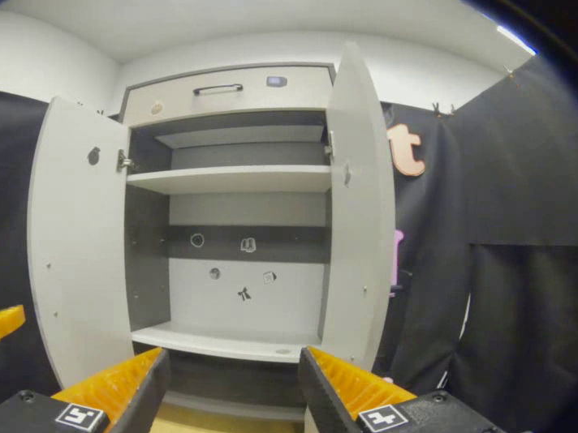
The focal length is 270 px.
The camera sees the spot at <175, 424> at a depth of 0.516 metres.
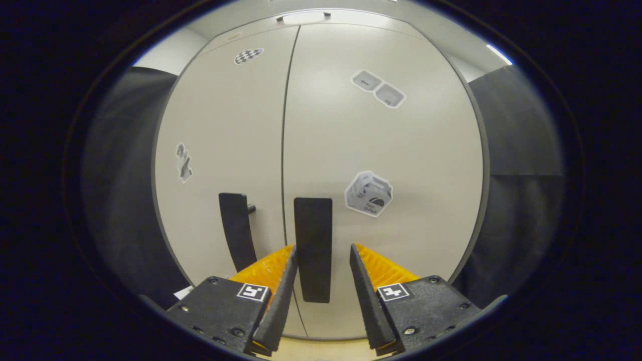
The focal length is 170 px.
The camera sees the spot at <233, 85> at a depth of 0.149 metres.
